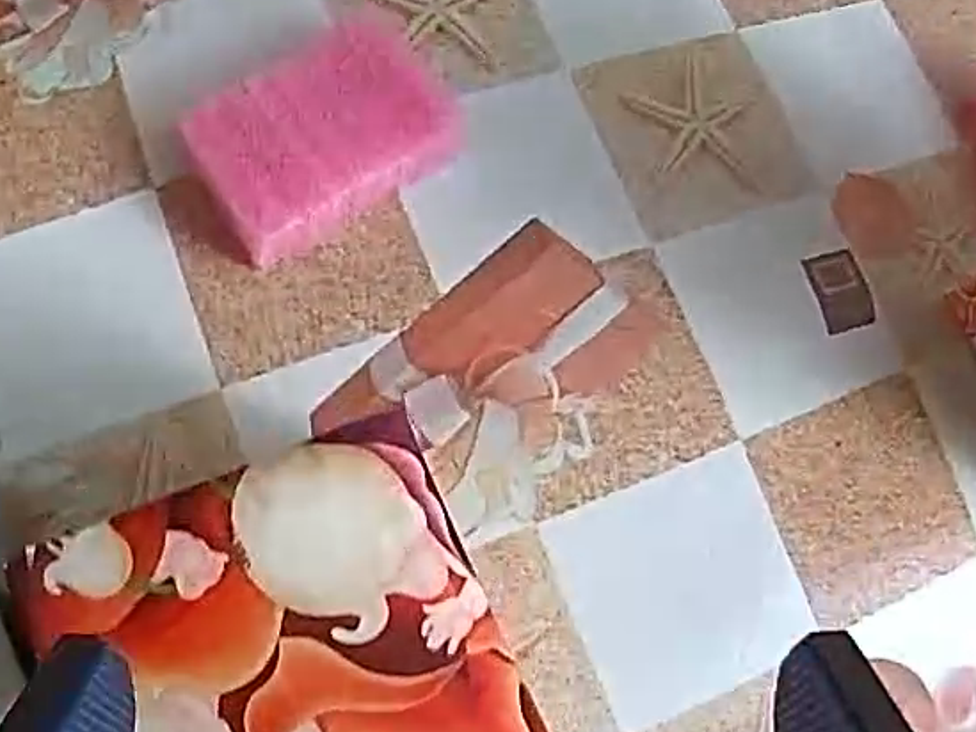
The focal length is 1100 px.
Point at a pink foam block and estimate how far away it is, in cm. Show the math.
Pixel: (315, 137)
Edge pixels: (215, 199), (431, 73)
Size in the image = √((431 - 215)² + (199 - 73)²) = 250 px
True size ≈ 7.0 cm
Depth = focal length × true size / size in the image = 1100 × 7.0 / 250 = 30.8 cm
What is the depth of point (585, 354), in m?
0.309
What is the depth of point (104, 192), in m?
0.301
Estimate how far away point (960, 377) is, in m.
0.327
